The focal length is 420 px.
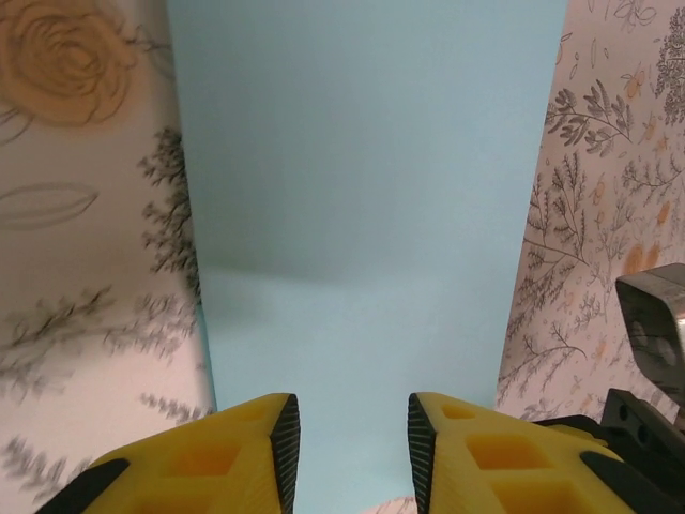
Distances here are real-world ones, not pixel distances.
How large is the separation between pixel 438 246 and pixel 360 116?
5.2 cm

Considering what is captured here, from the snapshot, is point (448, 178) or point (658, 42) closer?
point (448, 178)

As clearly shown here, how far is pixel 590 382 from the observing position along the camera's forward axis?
0.329 m

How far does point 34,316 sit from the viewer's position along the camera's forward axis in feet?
0.305

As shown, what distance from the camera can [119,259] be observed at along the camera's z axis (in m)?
0.101

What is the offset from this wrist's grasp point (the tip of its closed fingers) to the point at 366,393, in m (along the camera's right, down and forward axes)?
(0.006, 0.015, 0.057)

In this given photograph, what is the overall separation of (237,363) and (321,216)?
51 mm

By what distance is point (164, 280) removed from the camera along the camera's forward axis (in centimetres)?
10.8

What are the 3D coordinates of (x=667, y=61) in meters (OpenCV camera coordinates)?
(0.202, -0.123, 0.259)

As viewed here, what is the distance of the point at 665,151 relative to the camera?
0.976ft

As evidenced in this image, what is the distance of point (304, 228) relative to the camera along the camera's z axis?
4.75 inches

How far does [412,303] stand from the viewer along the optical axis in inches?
5.75

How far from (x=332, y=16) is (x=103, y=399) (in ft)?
0.377

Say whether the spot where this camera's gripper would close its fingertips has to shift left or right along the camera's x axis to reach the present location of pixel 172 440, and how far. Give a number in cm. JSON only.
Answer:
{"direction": "left", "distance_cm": 3.1}

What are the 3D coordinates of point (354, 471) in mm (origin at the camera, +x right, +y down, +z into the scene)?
(3, 85, 164)

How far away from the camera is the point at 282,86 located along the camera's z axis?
0.107 meters

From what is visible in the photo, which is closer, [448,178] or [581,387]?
[448,178]

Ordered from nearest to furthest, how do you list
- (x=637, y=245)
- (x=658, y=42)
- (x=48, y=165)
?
(x=48, y=165)
(x=658, y=42)
(x=637, y=245)

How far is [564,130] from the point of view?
0.681 ft

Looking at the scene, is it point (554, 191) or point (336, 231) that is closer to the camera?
point (336, 231)

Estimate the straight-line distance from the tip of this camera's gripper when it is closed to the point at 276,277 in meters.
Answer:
0.045

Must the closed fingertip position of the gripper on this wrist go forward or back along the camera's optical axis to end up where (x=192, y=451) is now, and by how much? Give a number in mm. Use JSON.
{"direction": "back", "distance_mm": 24}

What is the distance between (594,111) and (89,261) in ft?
0.796

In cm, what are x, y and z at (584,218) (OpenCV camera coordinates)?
(14.2, -2.3, 24.7)

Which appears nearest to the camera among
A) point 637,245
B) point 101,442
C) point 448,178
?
point 101,442

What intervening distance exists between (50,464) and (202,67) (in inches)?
4.13

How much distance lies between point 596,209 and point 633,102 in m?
0.066
